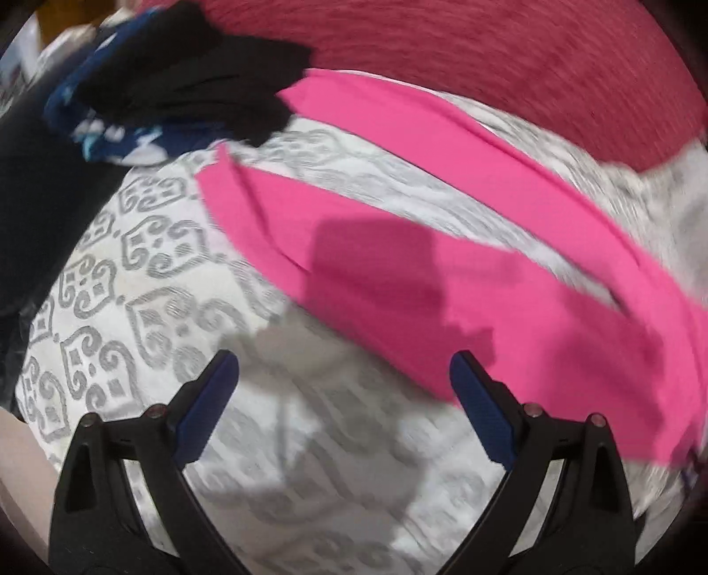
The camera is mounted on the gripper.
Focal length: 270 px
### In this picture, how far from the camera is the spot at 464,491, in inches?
Somewhere near 4 inches.

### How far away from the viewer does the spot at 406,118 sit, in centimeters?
I'd estimate 29 centimeters.

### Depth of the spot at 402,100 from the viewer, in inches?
12 inches from the camera.

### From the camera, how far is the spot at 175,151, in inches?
9 inches from the camera.

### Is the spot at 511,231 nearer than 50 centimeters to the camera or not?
Yes

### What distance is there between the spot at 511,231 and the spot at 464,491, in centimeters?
They're about 22 centimeters apart.

